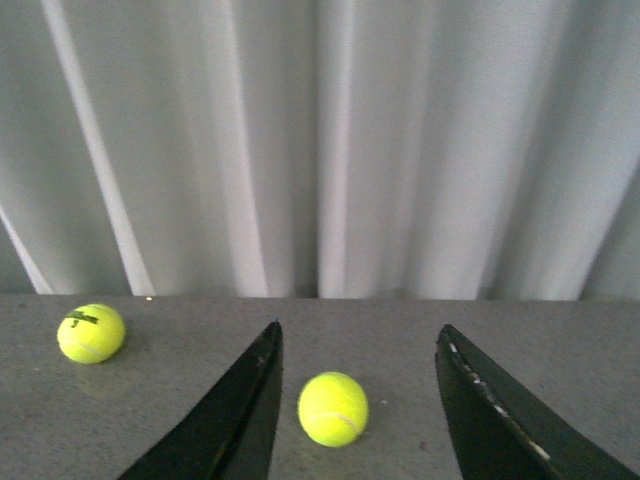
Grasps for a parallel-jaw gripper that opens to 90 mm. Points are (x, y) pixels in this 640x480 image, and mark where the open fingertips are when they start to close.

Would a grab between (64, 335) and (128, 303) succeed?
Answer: No

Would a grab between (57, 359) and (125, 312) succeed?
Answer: Yes

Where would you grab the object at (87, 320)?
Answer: [[50, 351], [132, 319]]

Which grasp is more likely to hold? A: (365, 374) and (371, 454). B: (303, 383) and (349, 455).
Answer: B

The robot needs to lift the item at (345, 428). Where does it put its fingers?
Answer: [[289, 409], [378, 414]]

